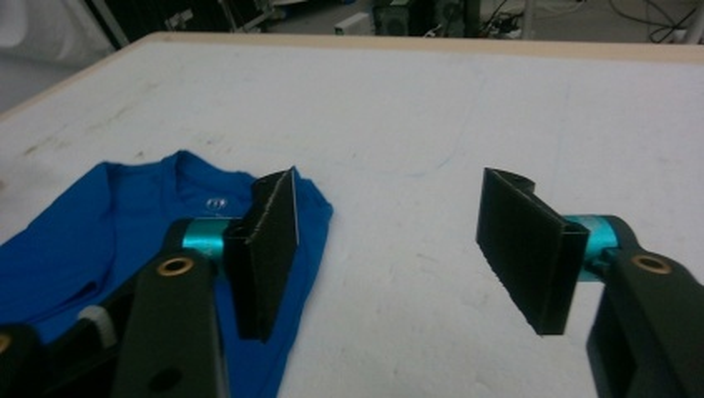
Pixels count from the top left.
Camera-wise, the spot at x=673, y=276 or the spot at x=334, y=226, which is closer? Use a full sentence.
In the depth comparison of the spot at x=673, y=276 and the spot at x=334, y=226, the closer one is the spot at x=673, y=276.

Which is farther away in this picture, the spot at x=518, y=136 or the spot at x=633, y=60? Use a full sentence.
Between the spot at x=518, y=136 and the spot at x=633, y=60, the one lying at greater depth is the spot at x=633, y=60.

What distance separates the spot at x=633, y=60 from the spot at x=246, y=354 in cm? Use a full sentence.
The distance of the spot at x=633, y=60 from the spot at x=246, y=354 is about 39.7cm.

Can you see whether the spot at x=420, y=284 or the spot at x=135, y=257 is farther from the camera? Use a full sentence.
Between the spot at x=420, y=284 and the spot at x=135, y=257, the one lying at greater depth is the spot at x=135, y=257.

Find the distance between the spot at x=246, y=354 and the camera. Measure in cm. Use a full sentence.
The spot at x=246, y=354 is at a depth of 18.5cm.

